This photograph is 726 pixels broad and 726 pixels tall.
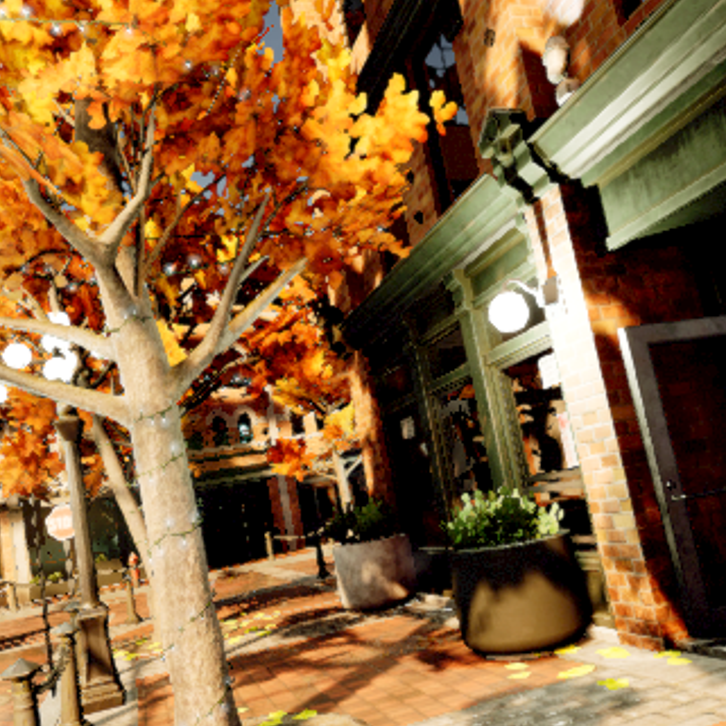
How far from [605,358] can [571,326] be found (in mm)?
394

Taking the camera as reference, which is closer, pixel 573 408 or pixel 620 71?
pixel 620 71

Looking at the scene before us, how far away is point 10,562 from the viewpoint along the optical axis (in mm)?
23813

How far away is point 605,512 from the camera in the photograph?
5.45 m

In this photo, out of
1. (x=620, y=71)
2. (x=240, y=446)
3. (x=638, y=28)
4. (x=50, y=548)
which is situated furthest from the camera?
(x=240, y=446)

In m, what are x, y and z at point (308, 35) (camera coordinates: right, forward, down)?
(-0.28, 3.75, -1.65)

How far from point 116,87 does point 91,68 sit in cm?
15

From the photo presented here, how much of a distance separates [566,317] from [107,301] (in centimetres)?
338

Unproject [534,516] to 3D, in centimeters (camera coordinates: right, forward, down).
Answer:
(138, 580, 125)

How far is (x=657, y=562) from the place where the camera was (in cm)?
511

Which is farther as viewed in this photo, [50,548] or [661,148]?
[50,548]

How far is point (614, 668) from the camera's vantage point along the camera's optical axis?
15.9ft

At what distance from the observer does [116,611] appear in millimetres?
16349

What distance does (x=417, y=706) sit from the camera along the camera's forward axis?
4.80 meters

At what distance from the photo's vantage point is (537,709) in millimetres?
4272

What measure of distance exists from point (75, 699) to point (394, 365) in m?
5.53

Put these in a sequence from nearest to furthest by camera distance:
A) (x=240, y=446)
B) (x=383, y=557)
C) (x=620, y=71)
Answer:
(x=620, y=71) < (x=383, y=557) < (x=240, y=446)

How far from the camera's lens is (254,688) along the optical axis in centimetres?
611

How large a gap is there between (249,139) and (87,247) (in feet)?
3.58

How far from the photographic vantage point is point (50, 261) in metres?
4.12

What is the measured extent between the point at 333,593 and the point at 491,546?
639 cm

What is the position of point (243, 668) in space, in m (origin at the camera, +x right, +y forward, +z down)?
(-1.20, 7.05, 3.06)

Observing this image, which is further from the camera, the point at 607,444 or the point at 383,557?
the point at 383,557
